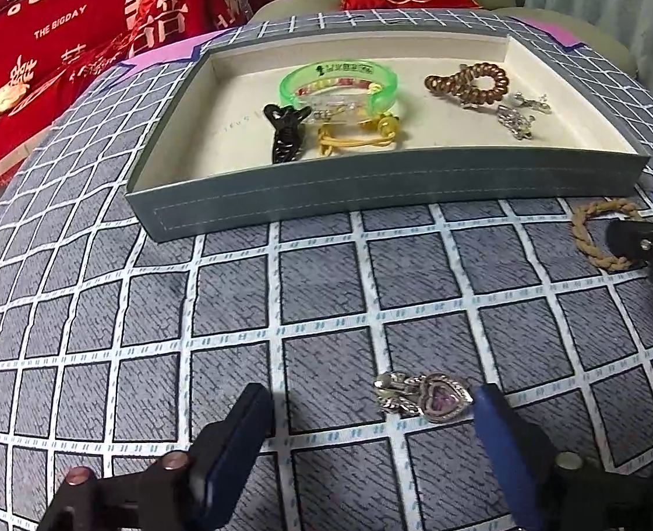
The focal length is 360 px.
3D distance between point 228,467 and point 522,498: 69 mm
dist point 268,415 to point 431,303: 76 mm
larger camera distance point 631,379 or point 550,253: point 550,253
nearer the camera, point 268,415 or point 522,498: point 522,498
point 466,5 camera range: 804 mm
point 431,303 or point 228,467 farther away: point 431,303
